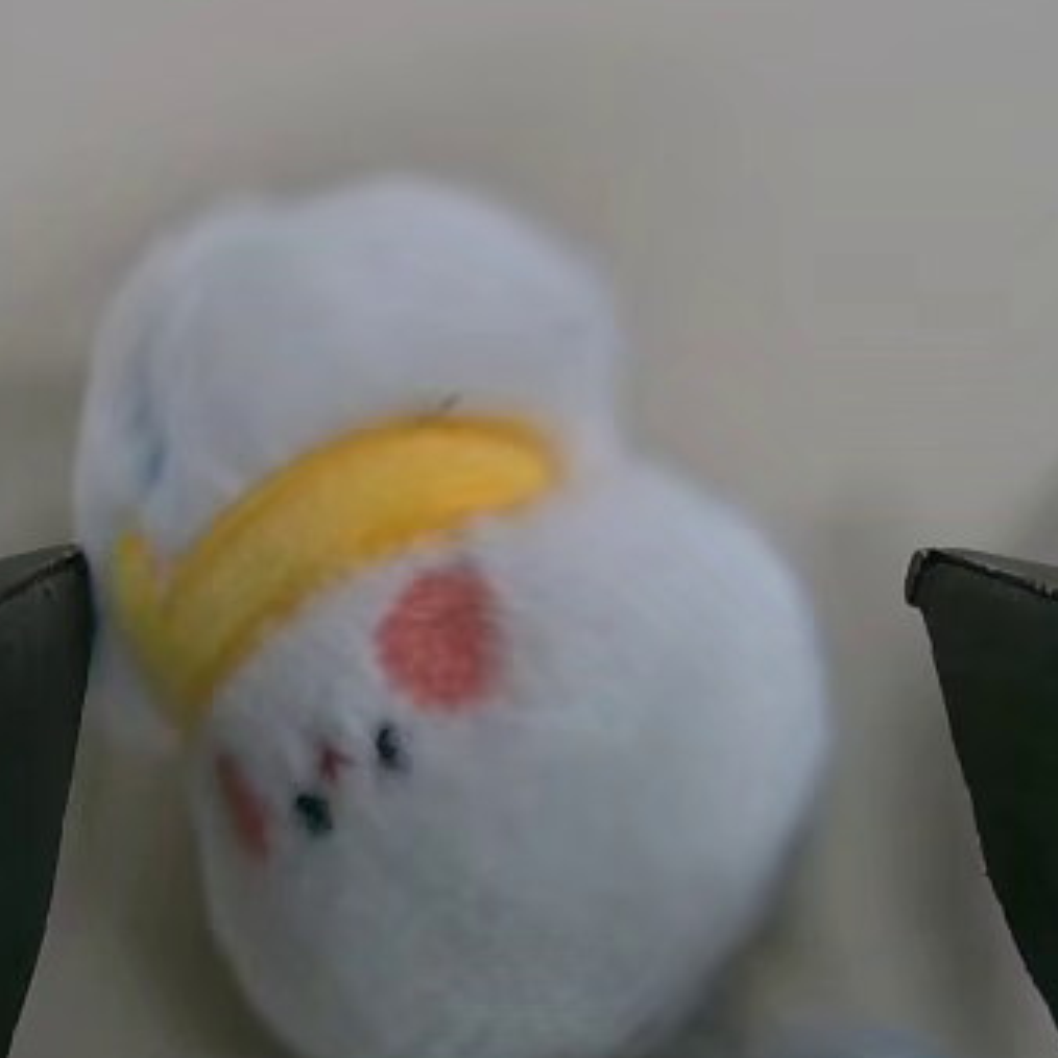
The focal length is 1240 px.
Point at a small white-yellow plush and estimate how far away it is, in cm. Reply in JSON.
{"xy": [446, 699], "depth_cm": 8.7}
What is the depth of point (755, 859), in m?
0.092
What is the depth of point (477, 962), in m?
0.086
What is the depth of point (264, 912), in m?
0.090
